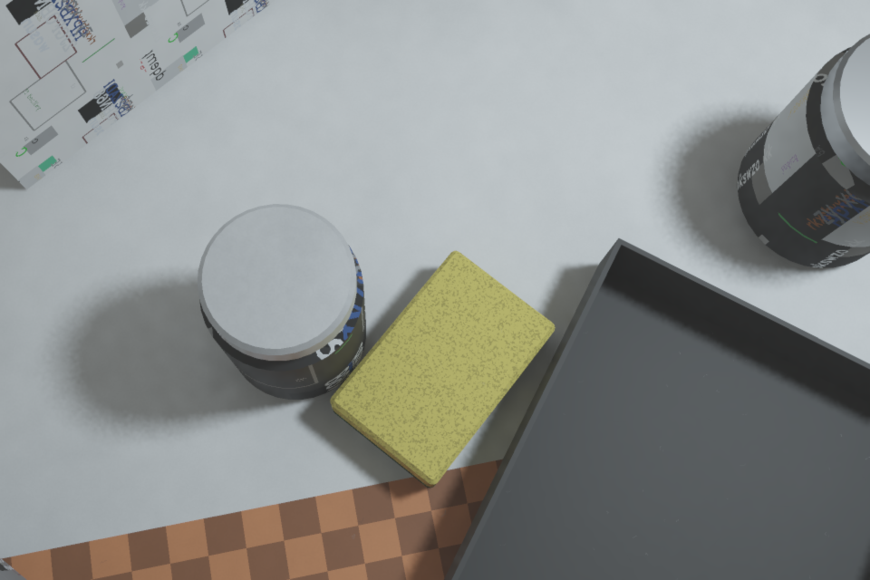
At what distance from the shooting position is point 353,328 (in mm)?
373

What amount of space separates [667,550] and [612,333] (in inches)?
4.05

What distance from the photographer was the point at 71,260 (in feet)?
1.488

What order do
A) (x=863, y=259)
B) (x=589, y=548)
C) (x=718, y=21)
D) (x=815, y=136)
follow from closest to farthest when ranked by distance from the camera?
1. (x=815, y=136)
2. (x=589, y=548)
3. (x=863, y=259)
4. (x=718, y=21)

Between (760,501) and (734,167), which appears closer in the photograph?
(760,501)

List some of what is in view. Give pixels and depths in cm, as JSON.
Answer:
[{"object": "sponge", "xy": [441, 368], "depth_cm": 42.2}]

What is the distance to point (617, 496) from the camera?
43.5cm

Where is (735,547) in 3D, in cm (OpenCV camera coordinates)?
(13.7, 11.8, 43.2)

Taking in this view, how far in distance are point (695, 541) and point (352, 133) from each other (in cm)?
25.6

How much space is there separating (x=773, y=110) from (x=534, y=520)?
248mm

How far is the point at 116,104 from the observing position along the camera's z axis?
0.462 m

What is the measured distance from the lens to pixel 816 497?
17.32 inches

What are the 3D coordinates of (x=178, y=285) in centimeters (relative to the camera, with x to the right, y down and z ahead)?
(-12.3, -0.2, 45.3)

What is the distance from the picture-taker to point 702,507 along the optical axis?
1.430 ft

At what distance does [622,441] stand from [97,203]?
0.908 feet

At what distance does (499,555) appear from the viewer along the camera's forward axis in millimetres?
425

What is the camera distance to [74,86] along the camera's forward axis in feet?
1.398

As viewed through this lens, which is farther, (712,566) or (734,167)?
(734,167)
